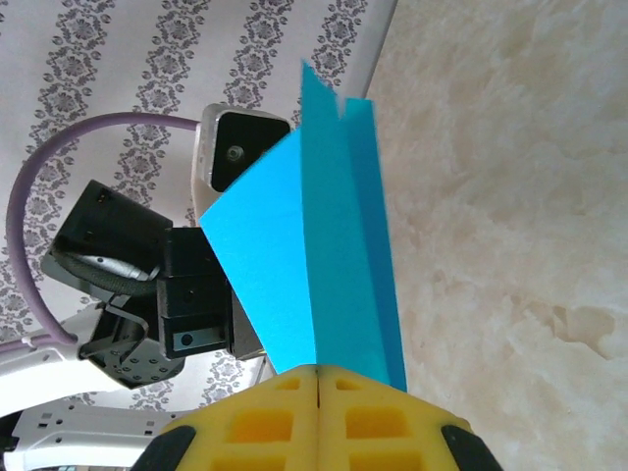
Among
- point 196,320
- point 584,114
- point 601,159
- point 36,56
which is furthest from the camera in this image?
point 36,56

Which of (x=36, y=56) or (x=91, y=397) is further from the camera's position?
(x=91, y=397)

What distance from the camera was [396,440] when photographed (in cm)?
6.0

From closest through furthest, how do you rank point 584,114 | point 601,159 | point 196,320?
point 196,320 < point 601,159 < point 584,114

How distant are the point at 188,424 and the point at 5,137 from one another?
75.2 cm

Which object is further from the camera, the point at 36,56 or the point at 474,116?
the point at 36,56

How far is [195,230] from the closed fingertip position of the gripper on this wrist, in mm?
120

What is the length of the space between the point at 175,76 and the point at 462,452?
735 mm

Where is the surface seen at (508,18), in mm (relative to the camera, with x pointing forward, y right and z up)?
(387, 197, 225)

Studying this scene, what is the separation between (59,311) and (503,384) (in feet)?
2.222

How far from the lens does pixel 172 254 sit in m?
0.185

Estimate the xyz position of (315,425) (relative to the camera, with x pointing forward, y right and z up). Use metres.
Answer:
(0.065, 0.000, -0.031)

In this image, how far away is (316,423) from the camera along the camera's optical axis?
0.066 meters

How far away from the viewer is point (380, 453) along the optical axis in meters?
0.058

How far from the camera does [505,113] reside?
0.355 meters

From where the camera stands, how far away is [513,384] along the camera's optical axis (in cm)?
27.5

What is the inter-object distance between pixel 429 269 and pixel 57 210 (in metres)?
0.619

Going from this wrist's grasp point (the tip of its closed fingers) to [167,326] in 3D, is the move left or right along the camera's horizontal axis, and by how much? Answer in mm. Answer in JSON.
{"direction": "left", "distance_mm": 73}

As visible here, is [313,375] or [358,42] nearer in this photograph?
[313,375]

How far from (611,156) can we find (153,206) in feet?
2.168

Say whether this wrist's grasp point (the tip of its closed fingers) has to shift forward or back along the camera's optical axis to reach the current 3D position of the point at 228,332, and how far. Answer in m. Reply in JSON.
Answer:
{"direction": "forward", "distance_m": 0.104}

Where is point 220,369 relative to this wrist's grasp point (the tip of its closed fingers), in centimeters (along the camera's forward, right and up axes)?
(71.0, -19.7, -23.5)

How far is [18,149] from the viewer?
622mm

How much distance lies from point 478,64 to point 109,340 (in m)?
0.443

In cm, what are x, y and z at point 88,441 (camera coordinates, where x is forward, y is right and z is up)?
(40.4, -23.9, -21.3)

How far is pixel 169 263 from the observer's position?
18.5 cm

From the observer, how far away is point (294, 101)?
0.731 meters
